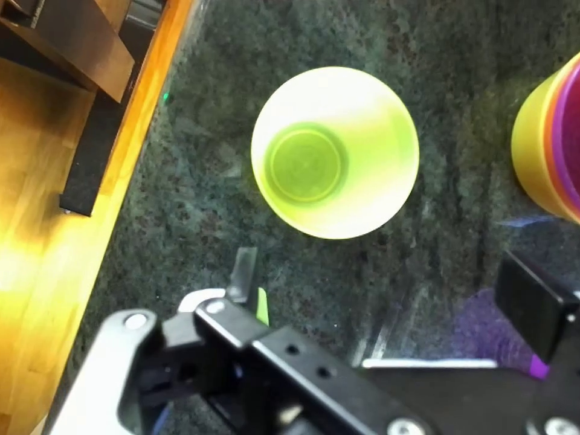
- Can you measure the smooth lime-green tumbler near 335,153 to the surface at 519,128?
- ~11.9 cm
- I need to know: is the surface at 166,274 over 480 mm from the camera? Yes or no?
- no
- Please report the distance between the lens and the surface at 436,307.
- I'd estimate 30.0 cm.
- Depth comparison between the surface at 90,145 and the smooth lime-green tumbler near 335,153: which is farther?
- The surface at 90,145 is more distant.
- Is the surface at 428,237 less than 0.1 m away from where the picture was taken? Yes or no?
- no
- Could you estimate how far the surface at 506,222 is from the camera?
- It's roughly 30.5 cm from the lens.
